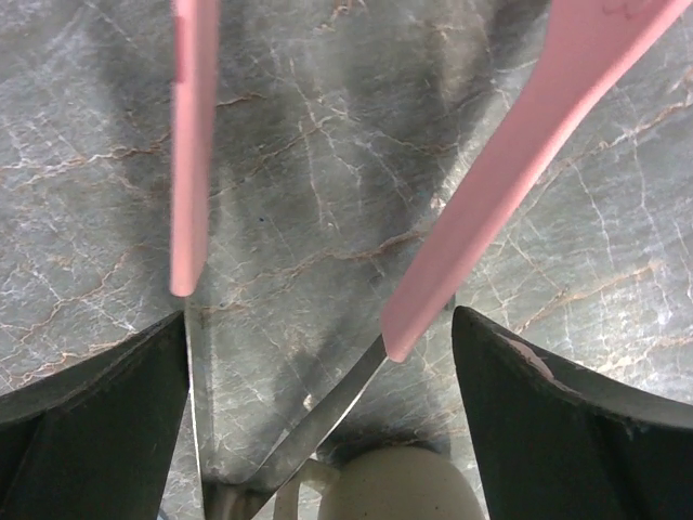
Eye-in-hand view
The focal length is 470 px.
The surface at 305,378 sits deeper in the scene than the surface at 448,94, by 4.5 centimeters.
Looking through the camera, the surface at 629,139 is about 13.1 centimeters away.
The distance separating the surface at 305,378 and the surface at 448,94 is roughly 10.4 centimeters.
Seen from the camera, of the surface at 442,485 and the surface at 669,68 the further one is the surface at 442,485.
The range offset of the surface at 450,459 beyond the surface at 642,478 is 13.3 centimeters.
